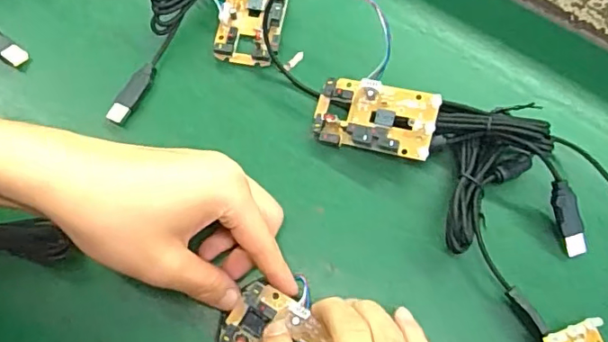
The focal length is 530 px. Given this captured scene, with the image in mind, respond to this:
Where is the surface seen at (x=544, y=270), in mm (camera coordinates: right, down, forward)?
(150, 62, 329)

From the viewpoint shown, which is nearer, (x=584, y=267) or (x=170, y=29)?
(x=584, y=267)

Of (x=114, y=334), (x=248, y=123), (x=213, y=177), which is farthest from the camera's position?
(x=248, y=123)

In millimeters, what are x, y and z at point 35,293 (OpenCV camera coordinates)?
(-166, 76, 325)

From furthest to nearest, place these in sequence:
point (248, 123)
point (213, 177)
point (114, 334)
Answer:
point (248, 123) > point (114, 334) > point (213, 177)

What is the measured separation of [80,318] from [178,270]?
9.3 centimetres

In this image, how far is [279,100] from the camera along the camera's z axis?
0.365m

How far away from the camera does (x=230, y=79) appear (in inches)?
14.66

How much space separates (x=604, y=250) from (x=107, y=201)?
29.3 centimetres

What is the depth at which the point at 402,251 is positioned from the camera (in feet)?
1.103

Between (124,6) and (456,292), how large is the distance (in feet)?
1.004

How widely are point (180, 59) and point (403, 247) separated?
0.665 feet

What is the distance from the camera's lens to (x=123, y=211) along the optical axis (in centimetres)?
25.4

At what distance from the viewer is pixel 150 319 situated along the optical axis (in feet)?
1.046

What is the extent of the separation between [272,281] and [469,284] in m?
0.124

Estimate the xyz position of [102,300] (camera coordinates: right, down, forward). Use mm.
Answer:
(-123, 79, 323)

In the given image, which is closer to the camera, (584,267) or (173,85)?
(584,267)

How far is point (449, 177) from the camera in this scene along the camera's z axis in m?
0.351

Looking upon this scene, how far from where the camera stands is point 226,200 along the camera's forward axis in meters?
0.268

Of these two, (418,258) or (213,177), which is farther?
(418,258)

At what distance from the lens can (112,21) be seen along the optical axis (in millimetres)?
386

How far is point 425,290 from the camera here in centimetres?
32.9

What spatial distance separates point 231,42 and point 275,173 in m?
0.098
